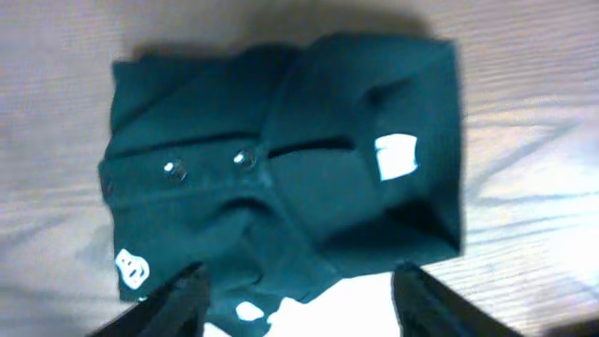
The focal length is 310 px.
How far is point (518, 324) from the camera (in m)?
0.280
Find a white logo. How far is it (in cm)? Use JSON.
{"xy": [132, 268], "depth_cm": 19.0}
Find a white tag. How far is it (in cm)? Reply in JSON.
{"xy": [395, 155], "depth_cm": 21.7}
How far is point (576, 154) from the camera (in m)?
0.256
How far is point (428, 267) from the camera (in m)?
0.263
